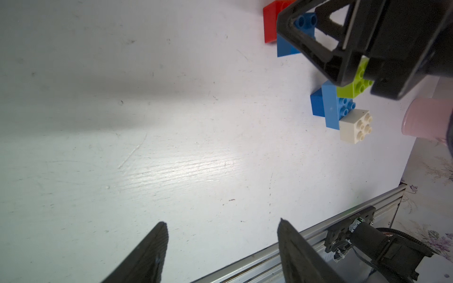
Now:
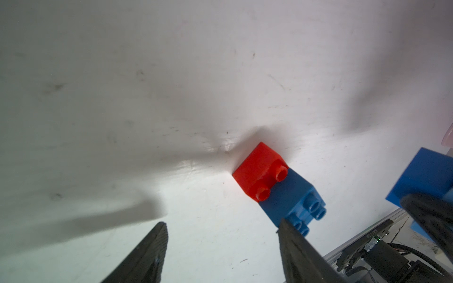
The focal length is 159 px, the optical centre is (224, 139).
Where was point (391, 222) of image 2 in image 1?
[373, 208]
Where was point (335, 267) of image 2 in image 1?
[324, 248]
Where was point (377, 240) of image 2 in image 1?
[360, 222]
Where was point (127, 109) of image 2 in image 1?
[161, 56]
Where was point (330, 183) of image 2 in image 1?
[296, 142]
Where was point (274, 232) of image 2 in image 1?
[255, 178]
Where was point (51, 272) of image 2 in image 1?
[107, 157]
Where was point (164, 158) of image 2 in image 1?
[177, 91]
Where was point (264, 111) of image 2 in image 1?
[235, 70]
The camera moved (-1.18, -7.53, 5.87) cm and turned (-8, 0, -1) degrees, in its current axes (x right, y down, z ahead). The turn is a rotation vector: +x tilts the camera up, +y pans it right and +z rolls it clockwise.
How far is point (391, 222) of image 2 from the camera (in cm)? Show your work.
Same point in image 1: (373, 208)
Lens distortion: small, but non-square pixels can throw off triangulation
Depth ≈ 40.2 cm
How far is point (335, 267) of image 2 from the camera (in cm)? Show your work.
Same point in image 1: (324, 248)
Lens distortion: small, but non-square pixels can throw off triangulation
Depth ≈ 36.1 cm
